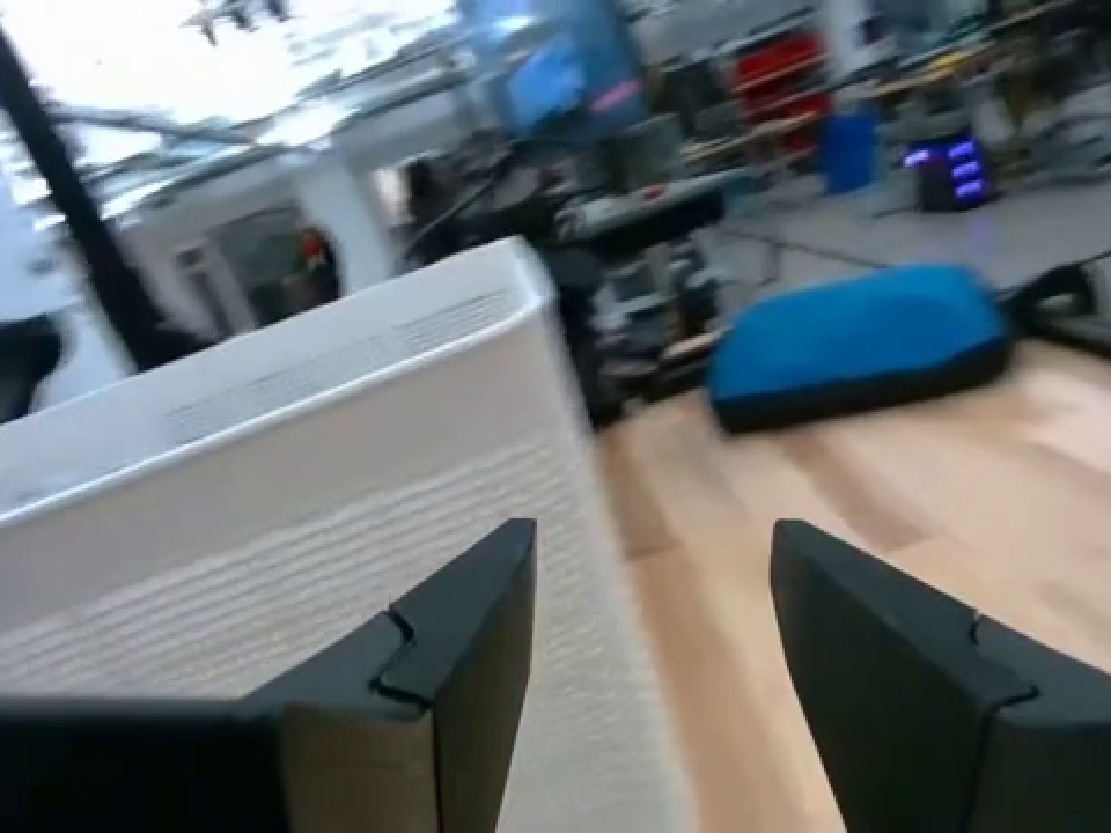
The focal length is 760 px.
Prompt: Estimate the physical length of the blue soft pouch from the picture.
A) 354 mm
B) 235 mm
C) 155 mm
D) 535 mm
Response: B

